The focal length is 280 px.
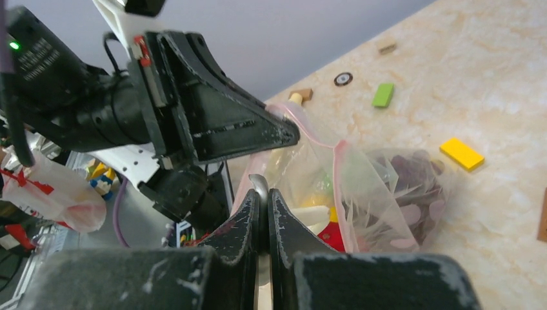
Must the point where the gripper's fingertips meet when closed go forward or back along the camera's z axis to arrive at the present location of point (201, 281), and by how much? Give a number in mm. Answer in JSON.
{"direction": "back", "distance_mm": 117}

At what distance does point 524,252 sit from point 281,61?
56.5cm

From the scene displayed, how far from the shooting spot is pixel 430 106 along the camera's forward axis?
0.455 metres

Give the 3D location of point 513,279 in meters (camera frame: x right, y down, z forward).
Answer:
(0.249, 0.127, 0.287)

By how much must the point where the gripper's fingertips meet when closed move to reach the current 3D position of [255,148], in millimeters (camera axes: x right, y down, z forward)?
(-10, -27, 68)

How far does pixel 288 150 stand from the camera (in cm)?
23.2

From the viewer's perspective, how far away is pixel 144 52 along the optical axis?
188mm

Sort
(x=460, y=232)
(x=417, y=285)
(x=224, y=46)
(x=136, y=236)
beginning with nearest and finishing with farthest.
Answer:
(x=417, y=285), (x=460, y=232), (x=136, y=236), (x=224, y=46)

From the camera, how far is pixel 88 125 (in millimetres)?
227

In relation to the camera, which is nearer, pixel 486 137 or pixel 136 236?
pixel 486 137

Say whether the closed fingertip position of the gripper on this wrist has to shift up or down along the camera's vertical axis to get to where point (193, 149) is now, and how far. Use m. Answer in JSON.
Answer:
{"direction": "up", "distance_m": 0.026}

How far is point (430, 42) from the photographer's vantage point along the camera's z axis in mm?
538

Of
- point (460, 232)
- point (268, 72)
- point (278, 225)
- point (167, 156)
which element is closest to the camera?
point (278, 225)

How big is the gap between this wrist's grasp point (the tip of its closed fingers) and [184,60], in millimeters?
113

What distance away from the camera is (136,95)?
197 millimetres

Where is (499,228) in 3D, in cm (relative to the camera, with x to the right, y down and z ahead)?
(26.0, 8.3, 31.7)

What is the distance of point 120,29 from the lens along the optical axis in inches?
7.28

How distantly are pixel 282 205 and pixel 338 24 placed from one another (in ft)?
2.118

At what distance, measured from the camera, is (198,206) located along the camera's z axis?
0.451 metres

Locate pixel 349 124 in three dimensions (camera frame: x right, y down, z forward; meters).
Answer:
(0.138, -0.058, 0.509)

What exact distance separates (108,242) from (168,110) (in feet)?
1.792

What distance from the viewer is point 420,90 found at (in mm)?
481

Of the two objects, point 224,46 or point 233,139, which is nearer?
point 233,139

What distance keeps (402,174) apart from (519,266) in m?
0.153

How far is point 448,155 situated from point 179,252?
17.25 inches

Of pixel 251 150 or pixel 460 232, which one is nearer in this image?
pixel 251 150

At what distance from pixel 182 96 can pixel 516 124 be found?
17.08 inches
